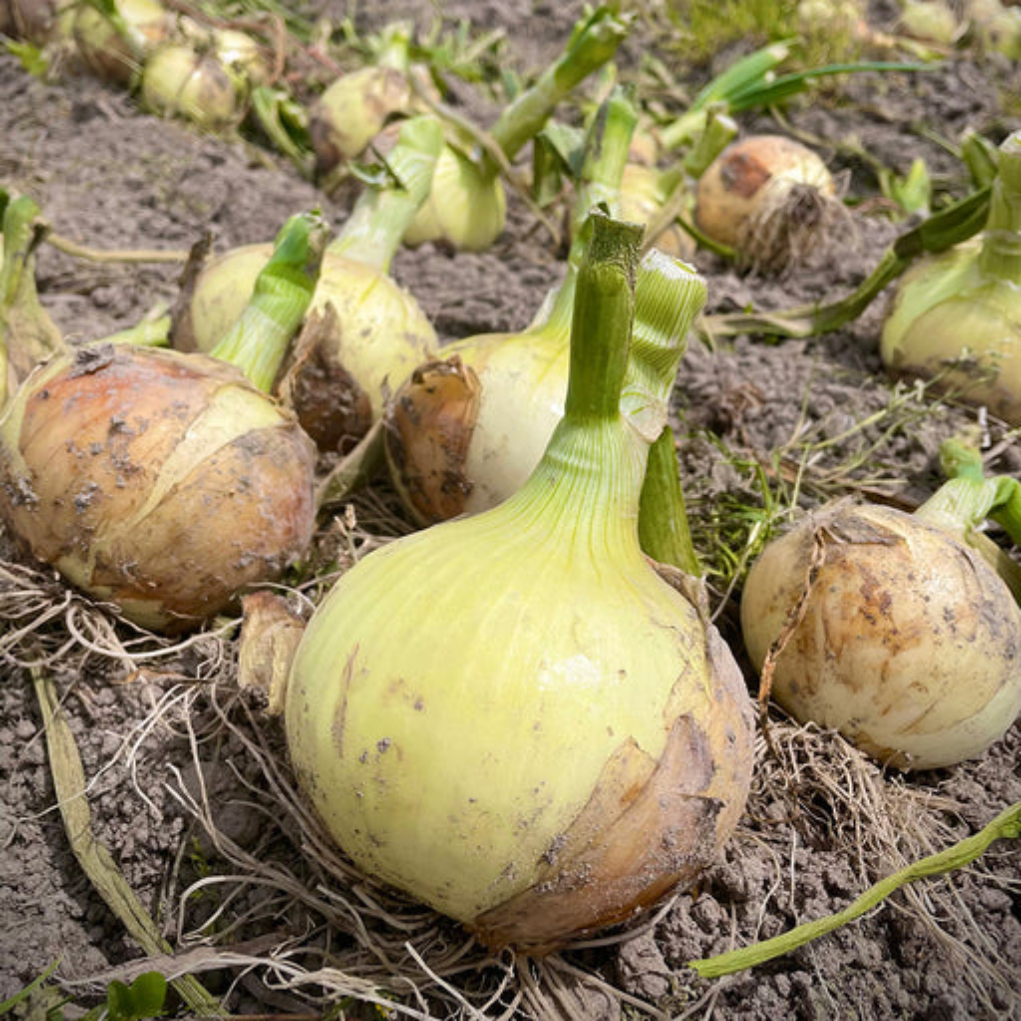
Would you mind estimating how wide the onion at (531, 684) is?
1) 6.0 inches 2) 3.4 inches
2
Of the green onion stem at (653, 399) and the onion at (531, 684), which lies nearer to the camera?
1) the green onion stem 2) the onion
2
Report the longest visible dimension of the onion at (531, 684).
1) 10.0 inches 2) 5.4 inches 3) 18.7 inches
2
Please report the distance between the lens and the onion neck at (276, 302).
1) 16.1 inches 2) 8.4 inches
1
How far would I have to move to get from the onion neck at (276, 302) to the onion at (531, 684) in a straight line?
1) 45.5 inches 2) 23.1 inches 3) 6.0 inches 4) 11.8 inches
3
